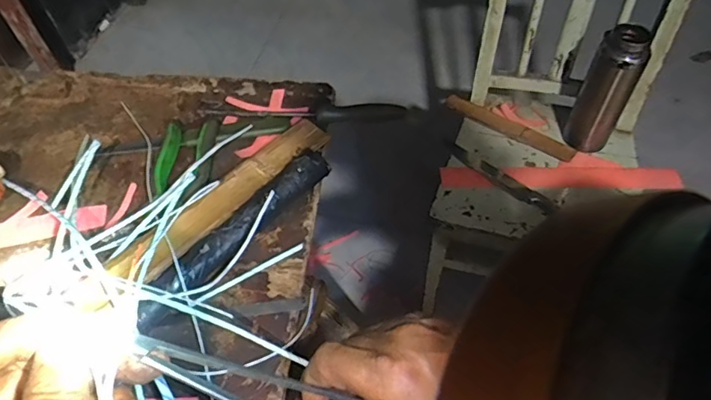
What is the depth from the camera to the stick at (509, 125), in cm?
91.0
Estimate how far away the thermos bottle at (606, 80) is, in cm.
82.7
